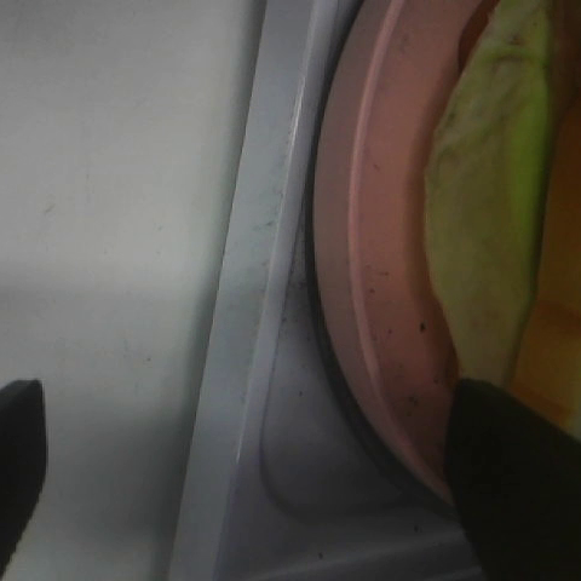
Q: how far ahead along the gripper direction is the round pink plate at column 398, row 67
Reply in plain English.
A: About 82 millimeters along the axis.
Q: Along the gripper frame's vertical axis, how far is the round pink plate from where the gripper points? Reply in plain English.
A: Target offset 63 millimeters up.
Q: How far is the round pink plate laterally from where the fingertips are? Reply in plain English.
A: Just about 45 millimeters right.
